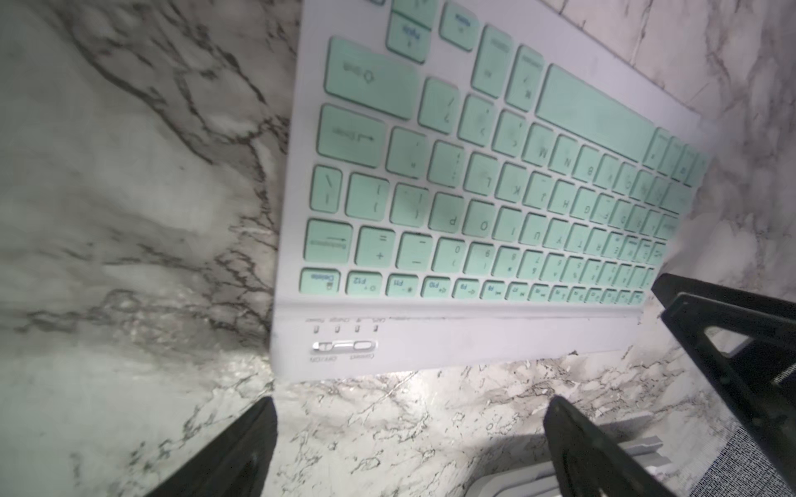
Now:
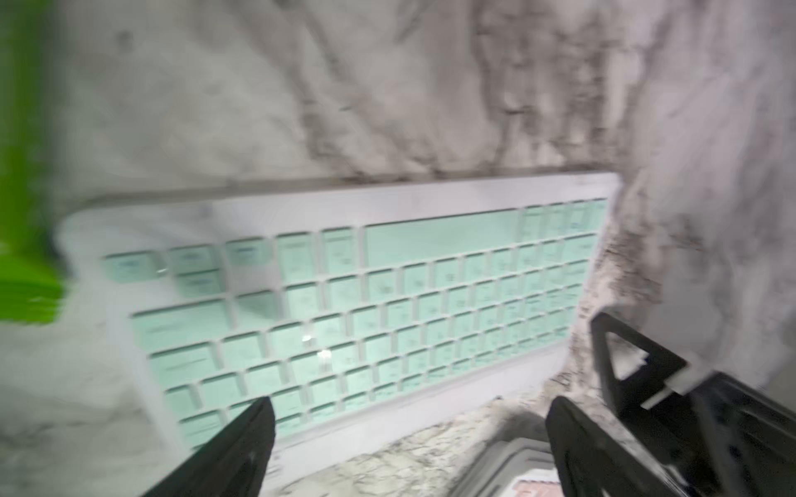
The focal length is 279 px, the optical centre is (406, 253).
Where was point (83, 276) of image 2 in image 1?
out of view
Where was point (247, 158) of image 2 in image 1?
out of view
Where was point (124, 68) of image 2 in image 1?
out of view
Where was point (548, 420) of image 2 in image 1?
on the gripper
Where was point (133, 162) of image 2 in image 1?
out of view
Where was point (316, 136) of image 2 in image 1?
out of view
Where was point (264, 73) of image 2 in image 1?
out of view
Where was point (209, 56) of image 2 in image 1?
out of view
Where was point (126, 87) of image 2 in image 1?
out of view
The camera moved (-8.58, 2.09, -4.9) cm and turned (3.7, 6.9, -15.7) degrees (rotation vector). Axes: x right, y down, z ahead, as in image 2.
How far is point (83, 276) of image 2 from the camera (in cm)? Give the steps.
Same point in image 1: out of view, so can't triangulate
Depth by eye ~ 9.4 cm
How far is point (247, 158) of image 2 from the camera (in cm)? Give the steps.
Same point in image 1: out of view, so can't triangulate
Depth by eye ~ 10.0 cm
